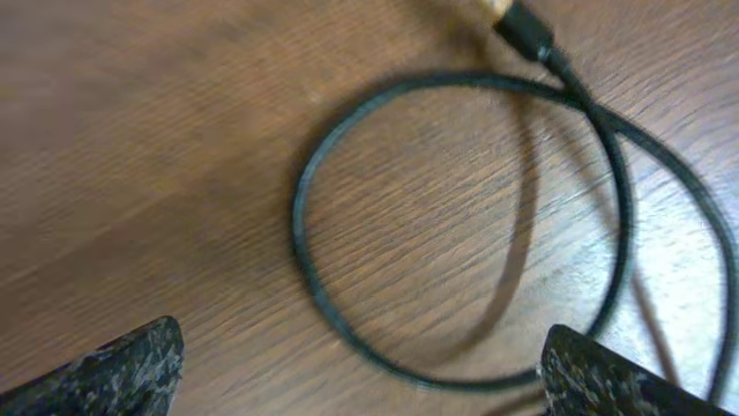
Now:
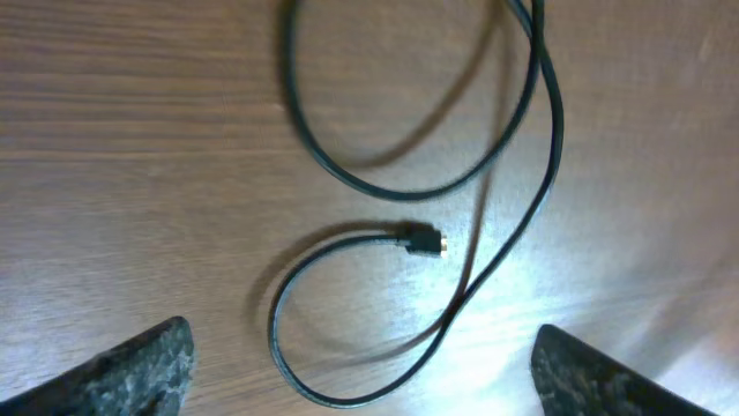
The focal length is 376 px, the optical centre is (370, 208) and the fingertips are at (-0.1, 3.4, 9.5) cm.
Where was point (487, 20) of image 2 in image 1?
[515, 119]
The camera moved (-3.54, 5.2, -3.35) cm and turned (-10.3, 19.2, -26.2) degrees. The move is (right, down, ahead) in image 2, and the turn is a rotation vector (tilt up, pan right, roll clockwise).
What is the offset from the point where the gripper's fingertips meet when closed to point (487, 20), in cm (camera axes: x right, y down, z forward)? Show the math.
Same point in image 1: (515, 119)
Lens distortion: small
With the camera's turn undone = (515, 119) rotated by (10.3, -19.2, 26.2) degrees = (427, 101)
Shift in y = 101 - 20 = 81 px
Pixels from centre = 101 - 208 = -107 px
Depth = (focal length · move down - pixels from centre · move ahead) / shift = (376 · 5.2 - (-107) · (-3.35)) / 81 = (1955.2 - 358.45) / 81 = 1596.75 / 81 = 19.7 cm
Right of the camera ≈ 6.3 cm
Down from the camera ≈ -9.9 cm
From the fingertips = (right, down, depth) - fingertips = (6.3, -9.9, 19.7) - (-0.1, 3.4, 9.5) = (6.4, -13.3, 10.2) cm
Between the fingers? no
